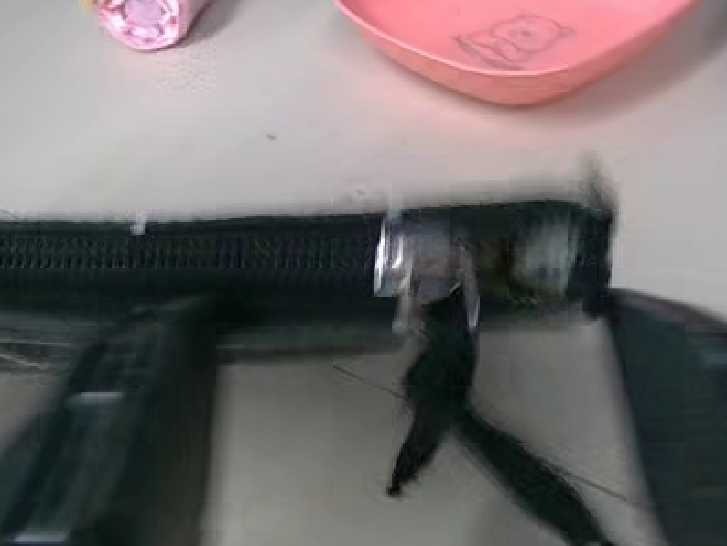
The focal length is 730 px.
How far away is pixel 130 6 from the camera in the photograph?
1.164ft

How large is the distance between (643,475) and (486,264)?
0.108ft

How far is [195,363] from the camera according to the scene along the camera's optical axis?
0.278 feet

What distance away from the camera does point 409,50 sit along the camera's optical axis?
0.936 feet

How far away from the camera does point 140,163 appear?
303mm

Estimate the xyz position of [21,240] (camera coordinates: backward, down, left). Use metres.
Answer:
(-0.109, -0.005, 0.053)

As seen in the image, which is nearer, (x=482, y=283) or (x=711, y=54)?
(x=482, y=283)

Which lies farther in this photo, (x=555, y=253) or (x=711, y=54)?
(x=711, y=54)

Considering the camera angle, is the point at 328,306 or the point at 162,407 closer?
the point at 162,407

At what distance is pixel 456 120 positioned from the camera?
0.29m

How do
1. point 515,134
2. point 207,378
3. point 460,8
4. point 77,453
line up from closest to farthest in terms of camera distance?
1. point 77,453
2. point 207,378
3. point 515,134
4. point 460,8

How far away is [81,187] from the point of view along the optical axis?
297 mm

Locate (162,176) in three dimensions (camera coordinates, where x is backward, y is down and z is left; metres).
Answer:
(-0.294, -0.040, 0.084)

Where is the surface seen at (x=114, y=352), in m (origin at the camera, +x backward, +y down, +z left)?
(-0.075, 0.008, 0.026)

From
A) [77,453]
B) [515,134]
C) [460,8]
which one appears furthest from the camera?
[460,8]

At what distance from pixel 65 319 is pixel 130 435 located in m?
0.05

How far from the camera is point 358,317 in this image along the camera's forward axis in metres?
0.10

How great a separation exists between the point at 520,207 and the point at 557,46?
24.0 cm

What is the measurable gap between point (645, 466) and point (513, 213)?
0.04 m

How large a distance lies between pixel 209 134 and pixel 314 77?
0.191 ft

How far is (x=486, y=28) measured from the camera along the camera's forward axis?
33.5cm

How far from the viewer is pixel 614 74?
0.995 feet
